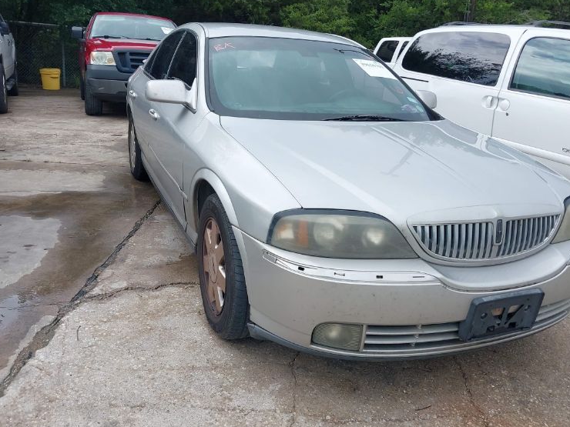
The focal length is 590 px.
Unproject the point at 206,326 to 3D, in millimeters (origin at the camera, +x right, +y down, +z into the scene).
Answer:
(-409, 586, 3045)

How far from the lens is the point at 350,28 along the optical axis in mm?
17106

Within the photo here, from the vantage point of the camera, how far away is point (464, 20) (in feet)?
51.3

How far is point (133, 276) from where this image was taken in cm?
358

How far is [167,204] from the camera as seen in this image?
4043mm

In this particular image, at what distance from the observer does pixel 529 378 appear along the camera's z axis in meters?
2.80

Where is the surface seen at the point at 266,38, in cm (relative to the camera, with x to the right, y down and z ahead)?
(-12, -117, 390)

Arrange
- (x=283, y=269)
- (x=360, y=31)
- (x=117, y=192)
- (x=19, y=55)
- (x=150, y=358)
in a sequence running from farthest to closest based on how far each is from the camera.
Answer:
(x=360, y=31) > (x=19, y=55) > (x=117, y=192) > (x=150, y=358) > (x=283, y=269)

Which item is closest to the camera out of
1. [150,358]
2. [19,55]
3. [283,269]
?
[283,269]

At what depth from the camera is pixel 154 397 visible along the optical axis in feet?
8.07

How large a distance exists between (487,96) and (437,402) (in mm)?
3784

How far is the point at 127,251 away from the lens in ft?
13.0

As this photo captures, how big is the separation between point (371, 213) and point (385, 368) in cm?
89

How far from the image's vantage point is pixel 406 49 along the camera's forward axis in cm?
702

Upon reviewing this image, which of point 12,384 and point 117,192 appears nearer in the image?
point 12,384

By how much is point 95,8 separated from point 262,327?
13.6 metres

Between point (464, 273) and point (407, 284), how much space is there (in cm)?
28

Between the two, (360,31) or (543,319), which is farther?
(360,31)

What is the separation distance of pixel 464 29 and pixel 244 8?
1236 centimetres

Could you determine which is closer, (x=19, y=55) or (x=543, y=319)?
(x=543, y=319)

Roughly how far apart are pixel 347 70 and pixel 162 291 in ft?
6.06

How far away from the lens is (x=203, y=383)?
258 centimetres

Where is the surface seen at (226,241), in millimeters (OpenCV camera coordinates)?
(-258, 123, 2611)
